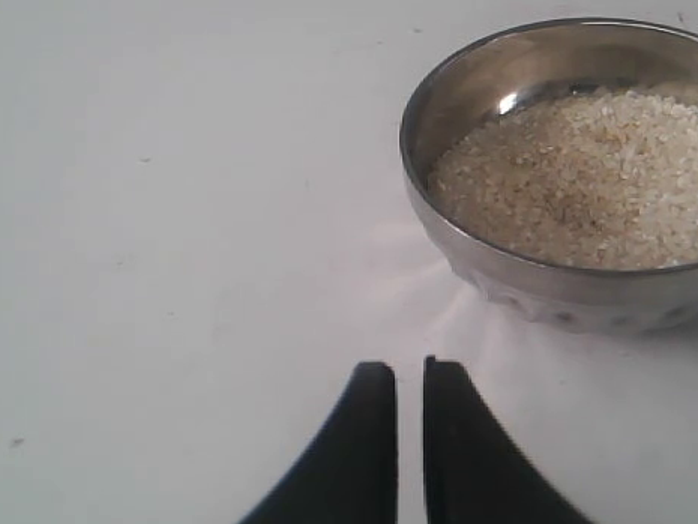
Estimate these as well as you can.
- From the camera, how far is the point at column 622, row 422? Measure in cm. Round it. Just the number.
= 32
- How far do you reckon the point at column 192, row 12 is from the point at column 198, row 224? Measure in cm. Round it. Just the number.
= 23
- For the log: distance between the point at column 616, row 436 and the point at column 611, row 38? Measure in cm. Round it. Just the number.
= 21
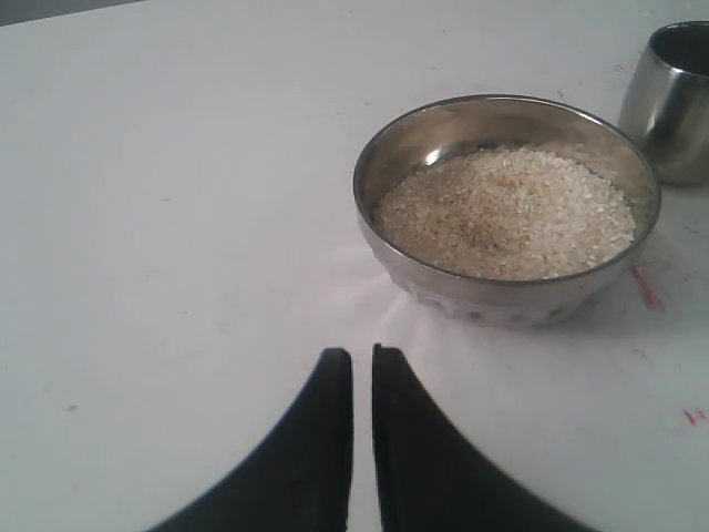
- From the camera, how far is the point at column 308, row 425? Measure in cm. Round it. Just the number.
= 8
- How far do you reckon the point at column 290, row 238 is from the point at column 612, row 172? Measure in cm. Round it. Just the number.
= 23
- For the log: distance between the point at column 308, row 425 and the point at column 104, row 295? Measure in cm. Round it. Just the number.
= 36
